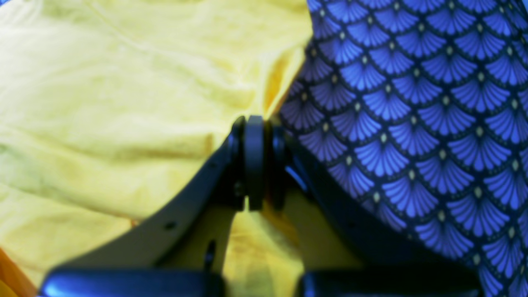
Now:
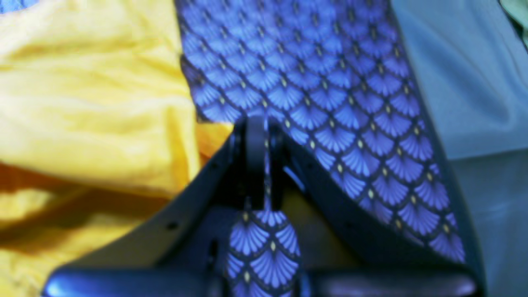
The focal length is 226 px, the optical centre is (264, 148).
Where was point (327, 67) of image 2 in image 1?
[485, 226]
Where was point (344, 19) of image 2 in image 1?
out of view
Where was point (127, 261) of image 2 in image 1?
on the gripper
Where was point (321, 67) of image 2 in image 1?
[475, 225]
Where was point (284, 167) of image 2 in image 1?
on the gripper
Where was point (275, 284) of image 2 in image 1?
out of view
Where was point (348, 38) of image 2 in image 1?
out of view
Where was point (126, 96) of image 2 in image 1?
hidden
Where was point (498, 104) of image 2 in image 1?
out of view
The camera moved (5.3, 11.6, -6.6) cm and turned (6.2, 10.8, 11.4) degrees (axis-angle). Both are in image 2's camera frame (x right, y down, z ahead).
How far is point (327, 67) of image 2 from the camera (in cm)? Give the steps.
In image 1: (485, 226)
Lens distortion: small
With the camera's turn undone = (485, 226) rotated by (-6.2, -10.8, -11.4) degrees = (430, 204)
Disparity in y = 204 − 67 = 137 px
Pixels from centre = 204 − 148 = 56 px
Depth = (focal length × move down − pixels from centre × move ahead) ÷ disparity = (226 × 11.6 − 56 × (-6.6)) ÷ 137 = (2621.6 − (-369.6)) ÷ 137 = 2991.2 ÷ 137 = 21.8 cm
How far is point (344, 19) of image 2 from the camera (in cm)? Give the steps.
In image 1: out of view, so can't triangulate
Depth ≈ 23.6 cm
